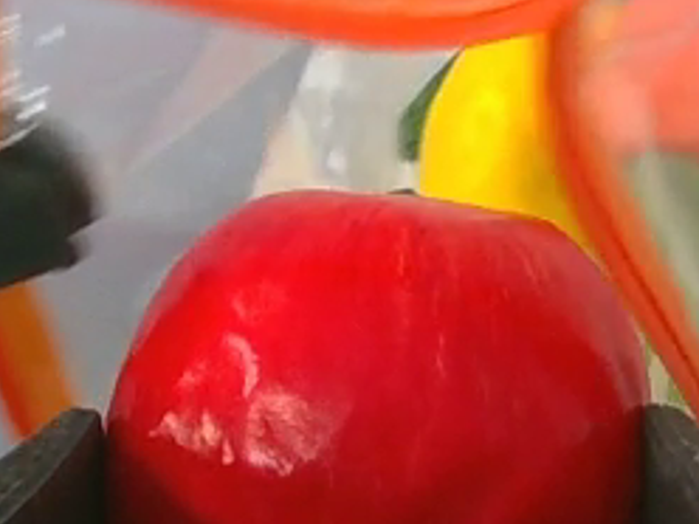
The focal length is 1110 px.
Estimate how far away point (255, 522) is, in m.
0.12
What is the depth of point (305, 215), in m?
0.14
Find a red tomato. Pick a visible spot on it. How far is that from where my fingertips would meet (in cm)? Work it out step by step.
Where the fingertips would meet: at (382, 439), depth: about 14.9 cm
Red tomato: at (379, 398), depth: about 12.2 cm
Forward = object depth - fingertip depth = 12.2 - 14.9 = -2.7 cm
Right of the fingertips: about 0.1 cm
Down from the fingertips: about -0.8 cm
Straight-line distance = sqrt(forward^2 + right^2 + down^2) = sqrt((-2.7)^2 + 0.1^2 + (-0.8)^2) = 2.8 cm
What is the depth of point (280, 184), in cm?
52.3
